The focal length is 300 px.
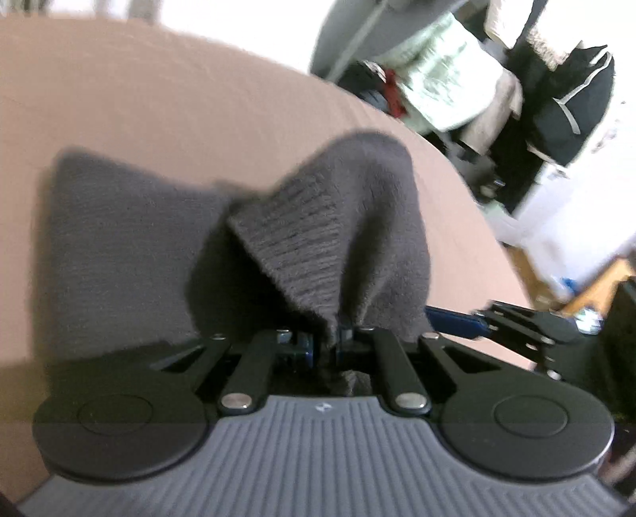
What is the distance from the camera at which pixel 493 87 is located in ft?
3.238

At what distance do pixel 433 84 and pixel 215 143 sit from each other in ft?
3.443

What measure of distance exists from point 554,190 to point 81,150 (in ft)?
12.594

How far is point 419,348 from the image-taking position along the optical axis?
3.59 inches

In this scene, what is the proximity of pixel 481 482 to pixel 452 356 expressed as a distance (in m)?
0.052

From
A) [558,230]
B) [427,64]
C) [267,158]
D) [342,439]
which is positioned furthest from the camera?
[558,230]

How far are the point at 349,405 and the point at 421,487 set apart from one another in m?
0.027

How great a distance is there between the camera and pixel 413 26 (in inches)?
29.24

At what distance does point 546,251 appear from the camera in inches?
119.23

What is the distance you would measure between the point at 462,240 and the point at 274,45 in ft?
2.231

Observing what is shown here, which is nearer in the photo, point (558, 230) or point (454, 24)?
point (454, 24)

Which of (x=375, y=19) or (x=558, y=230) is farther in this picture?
(x=558, y=230)

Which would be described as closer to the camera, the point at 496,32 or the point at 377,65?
the point at 496,32

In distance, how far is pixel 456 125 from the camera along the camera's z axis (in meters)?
1.153

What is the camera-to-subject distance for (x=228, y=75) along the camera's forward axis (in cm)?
41.9

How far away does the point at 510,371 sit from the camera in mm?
64

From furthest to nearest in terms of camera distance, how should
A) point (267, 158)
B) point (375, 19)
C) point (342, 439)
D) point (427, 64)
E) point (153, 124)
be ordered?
point (427, 64)
point (375, 19)
point (267, 158)
point (153, 124)
point (342, 439)

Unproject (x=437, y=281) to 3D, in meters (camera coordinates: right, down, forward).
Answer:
(0.144, 0.038, 0.355)

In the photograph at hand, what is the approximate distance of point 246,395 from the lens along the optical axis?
6.2 cm

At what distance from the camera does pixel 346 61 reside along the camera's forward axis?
2.964 ft

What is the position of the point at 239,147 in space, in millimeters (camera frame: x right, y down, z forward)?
(-94, -117, 314)

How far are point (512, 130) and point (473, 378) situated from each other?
1.601 metres

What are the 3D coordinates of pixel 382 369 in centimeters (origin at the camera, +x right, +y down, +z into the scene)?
(1.6, 3.2, 7.5)
